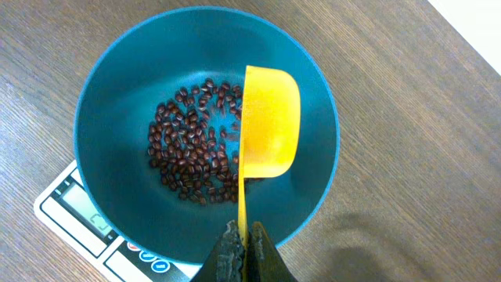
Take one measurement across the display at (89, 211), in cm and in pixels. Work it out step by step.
Real size ≈ 5.1 cm
Endpoints: (67, 189), (109, 231)
Size in pixels = √((109 − 67)² + (231 − 189)²) = 59 px
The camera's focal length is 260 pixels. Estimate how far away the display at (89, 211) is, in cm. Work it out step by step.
Depth = focal length × real size ÷ size in pixels = 260 × 5.1 ÷ 59 = 22.5 cm
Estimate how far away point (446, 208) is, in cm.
30.3
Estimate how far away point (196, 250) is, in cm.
16.4
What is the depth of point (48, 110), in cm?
24.0
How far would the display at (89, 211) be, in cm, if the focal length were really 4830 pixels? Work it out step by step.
Depth = focal length × real size ÷ size in pixels = 4830 × 5.1 ÷ 59 = 417.5 cm
